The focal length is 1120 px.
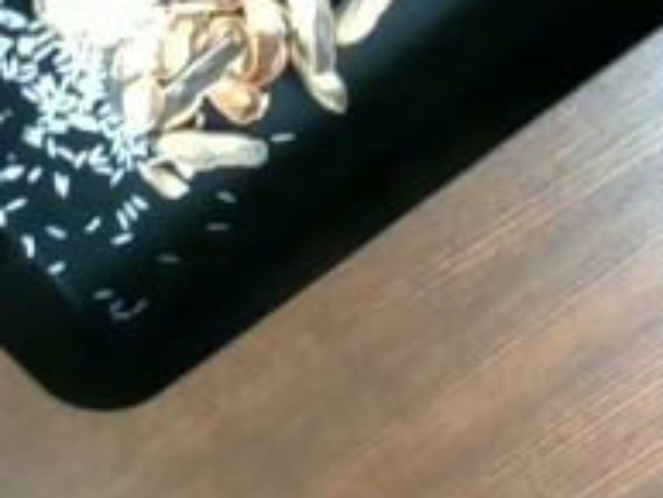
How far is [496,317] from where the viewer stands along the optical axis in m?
0.376

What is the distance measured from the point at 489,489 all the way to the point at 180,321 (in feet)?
0.406

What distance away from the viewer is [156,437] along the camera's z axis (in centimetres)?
38.4

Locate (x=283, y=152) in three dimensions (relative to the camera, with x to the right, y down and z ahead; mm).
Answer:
(-15, -29, 340)

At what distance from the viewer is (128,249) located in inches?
13.77

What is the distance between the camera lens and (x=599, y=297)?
14.79 inches

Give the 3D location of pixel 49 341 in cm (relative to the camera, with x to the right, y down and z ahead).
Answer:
(-8.8, 2.9, 34.1)

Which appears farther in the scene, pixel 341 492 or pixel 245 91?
pixel 341 492

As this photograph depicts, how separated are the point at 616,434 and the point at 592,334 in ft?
0.126

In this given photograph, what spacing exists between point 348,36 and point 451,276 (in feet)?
0.286

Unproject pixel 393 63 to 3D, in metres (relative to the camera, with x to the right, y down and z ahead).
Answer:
(0.017, -0.055, 0.334)

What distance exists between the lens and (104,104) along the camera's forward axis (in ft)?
1.073

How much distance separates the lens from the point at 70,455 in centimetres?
38.4

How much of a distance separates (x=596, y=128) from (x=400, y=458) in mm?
127

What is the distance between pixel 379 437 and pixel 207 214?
10.0cm

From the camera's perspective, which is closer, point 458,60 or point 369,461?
point 458,60

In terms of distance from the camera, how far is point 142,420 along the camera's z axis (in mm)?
380

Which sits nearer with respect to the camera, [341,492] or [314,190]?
[314,190]

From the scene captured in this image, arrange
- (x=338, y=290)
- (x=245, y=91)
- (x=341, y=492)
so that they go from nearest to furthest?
(x=245, y=91), (x=338, y=290), (x=341, y=492)

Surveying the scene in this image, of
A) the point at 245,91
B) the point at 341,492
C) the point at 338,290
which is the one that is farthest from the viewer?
the point at 341,492

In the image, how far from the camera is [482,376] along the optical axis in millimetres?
384

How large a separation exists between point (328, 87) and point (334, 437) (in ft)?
0.409

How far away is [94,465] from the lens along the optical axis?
15.21 inches
